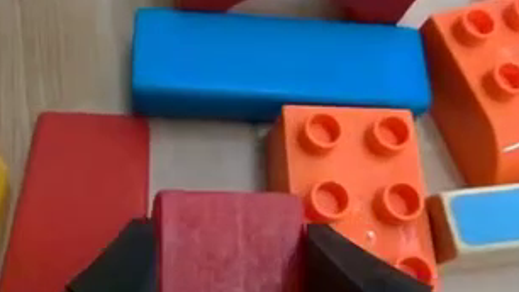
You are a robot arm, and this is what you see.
Measure longest side of the blue block at (x=224, y=65).
[A] 40 mm
[B] 70 mm
[C] 210 mm
[D] 121 mm
Answer: B
Say the depth of the blue block at (x=224, y=65).
[A] 249 mm
[B] 127 mm
Answer: B
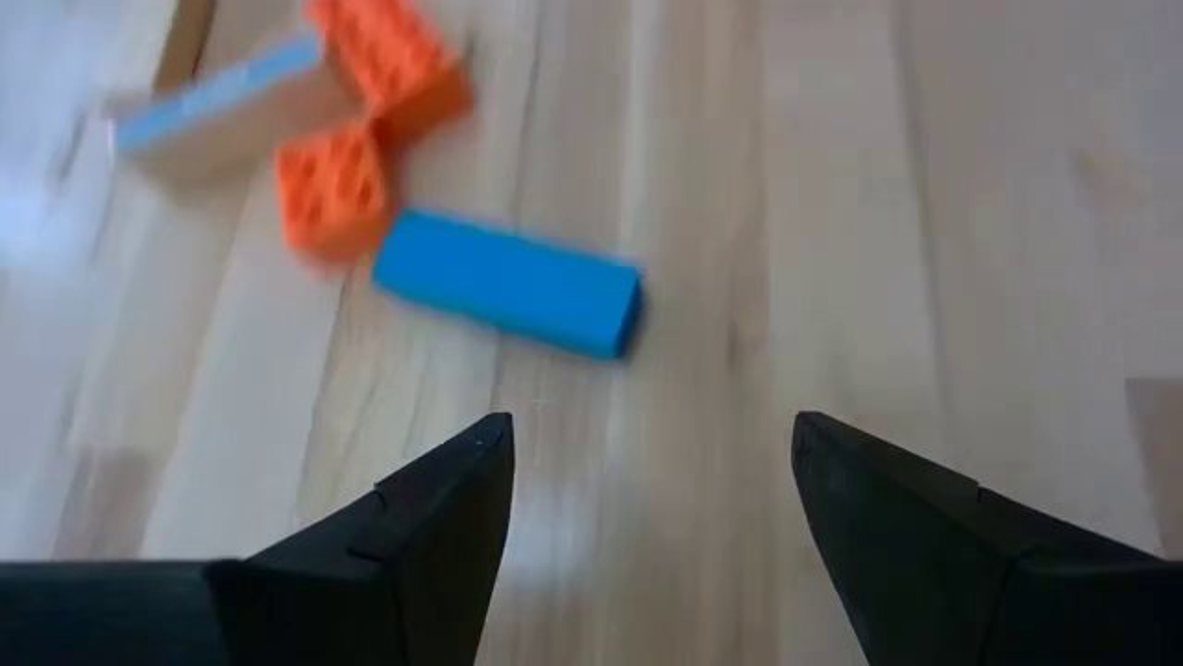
Measure longest side of the long blue block at (x=557, y=295).
[A] 77 mm
[B] 19 mm
[C] 38 mm
Answer: A
Say the depth of the long blue block at (x=557, y=295).
[A] 40 mm
[B] 81 mm
[C] 162 mm
Answer: C
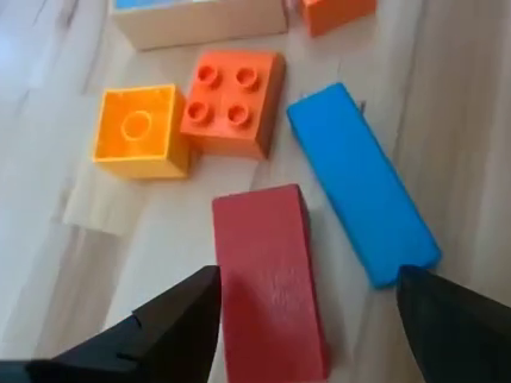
Say the depth of the small yellow-orange block at (x=141, y=144).
[A] 150 mm
[B] 310 mm
[C] 642 mm
Answer: A
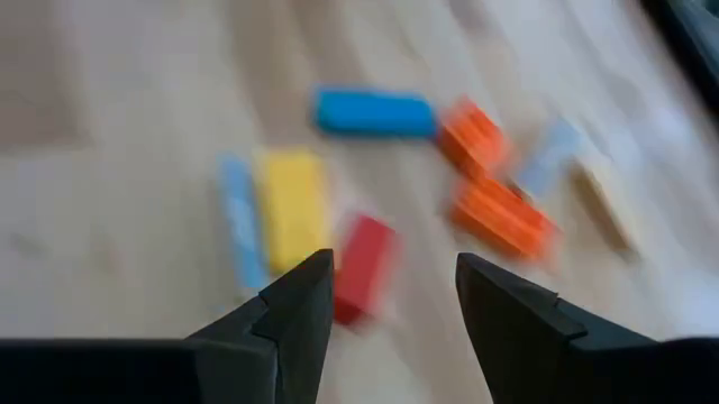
Say the depth of the yellow block at (x=293, y=201).
[A] 314 mm
[B] 540 mm
[C] 106 mm
[D] 183 mm
Answer: D
